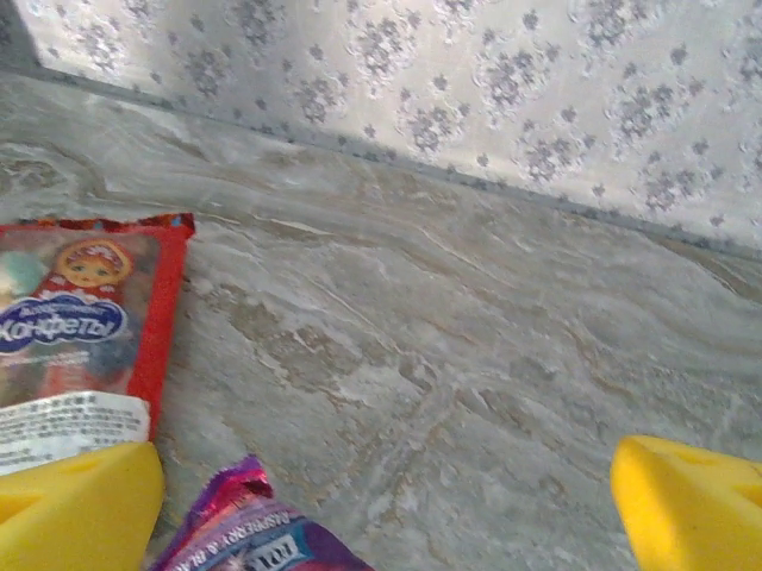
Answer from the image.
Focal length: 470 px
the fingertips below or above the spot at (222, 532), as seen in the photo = above
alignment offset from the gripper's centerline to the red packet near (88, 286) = left by 0.169 metres and down by 0.041 metres
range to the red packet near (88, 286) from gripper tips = 0.243 metres
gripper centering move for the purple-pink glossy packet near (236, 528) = left by 0.064 metres and down by 0.108 metres
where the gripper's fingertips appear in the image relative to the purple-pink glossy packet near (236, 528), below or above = above
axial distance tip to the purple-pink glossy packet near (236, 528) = 0.067 metres
